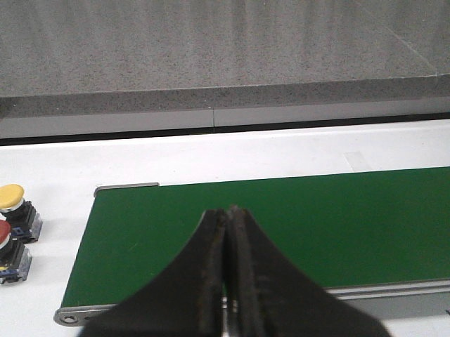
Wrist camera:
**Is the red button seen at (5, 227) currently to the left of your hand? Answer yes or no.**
Yes

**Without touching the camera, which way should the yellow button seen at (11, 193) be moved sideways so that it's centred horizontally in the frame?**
Right

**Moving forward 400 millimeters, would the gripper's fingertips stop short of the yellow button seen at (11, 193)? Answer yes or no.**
No

